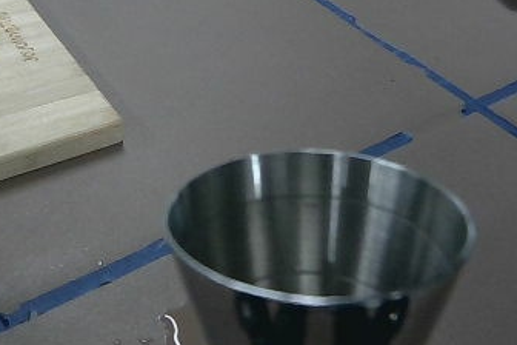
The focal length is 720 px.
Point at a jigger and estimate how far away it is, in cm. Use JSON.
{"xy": [320, 257], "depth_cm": 15.9}
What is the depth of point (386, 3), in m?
0.634
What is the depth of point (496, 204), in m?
0.432
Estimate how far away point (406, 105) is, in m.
0.508
